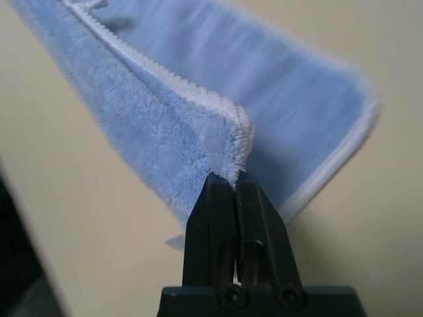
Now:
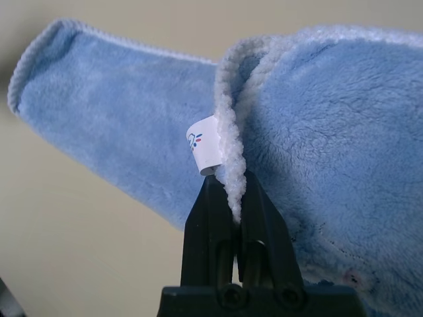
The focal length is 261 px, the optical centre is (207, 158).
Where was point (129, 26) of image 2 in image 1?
out of view
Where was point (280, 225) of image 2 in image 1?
on the gripper
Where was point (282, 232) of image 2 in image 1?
on the gripper
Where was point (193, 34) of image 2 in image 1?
out of view
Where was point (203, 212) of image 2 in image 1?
on the gripper
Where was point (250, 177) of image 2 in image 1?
on the gripper
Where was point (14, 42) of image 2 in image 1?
out of view
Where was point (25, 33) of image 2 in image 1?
out of view
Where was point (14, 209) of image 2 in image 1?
out of view
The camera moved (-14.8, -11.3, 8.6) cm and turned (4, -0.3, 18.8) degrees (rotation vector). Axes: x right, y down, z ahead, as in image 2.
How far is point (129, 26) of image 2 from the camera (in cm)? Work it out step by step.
Match in image 1: out of view, so can't triangulate
Depth by eye ≈ 25.4 cm
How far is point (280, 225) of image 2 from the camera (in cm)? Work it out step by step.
Match in image 1: it moves with the camera, so can't triangulate
Depth by eye ≈ 8.8 cm
